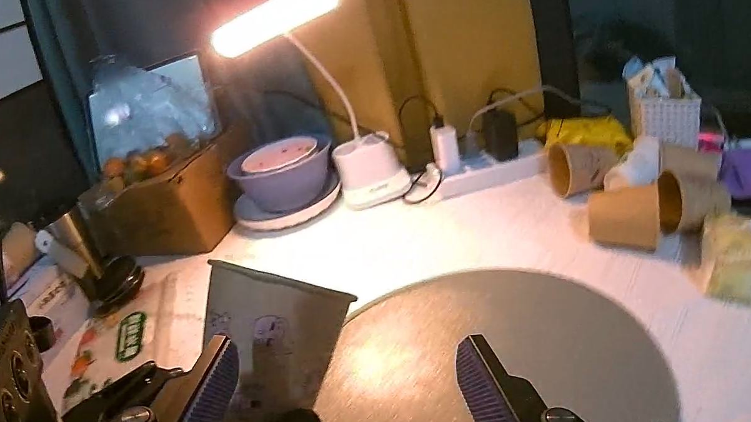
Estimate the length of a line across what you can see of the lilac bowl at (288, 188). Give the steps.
Actual span ≈ 13.3 cm
Edges: (239, 187), (328, 168)
Span in the image = √((328 - 239)² + (187 - 168)²) = 91 px
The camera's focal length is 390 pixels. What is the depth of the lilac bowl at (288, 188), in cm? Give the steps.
Depth = focal length × actual span / span in the image = 390 × 13.3 / 91 = 57.0 cm
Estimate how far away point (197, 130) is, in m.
0.58
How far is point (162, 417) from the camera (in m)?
0.07
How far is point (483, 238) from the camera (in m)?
0.42
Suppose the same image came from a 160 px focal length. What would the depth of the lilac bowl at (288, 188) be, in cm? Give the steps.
Depth = focal length × actual span / span in the image = 160 × 13.3 / 91 = 23.4 cm
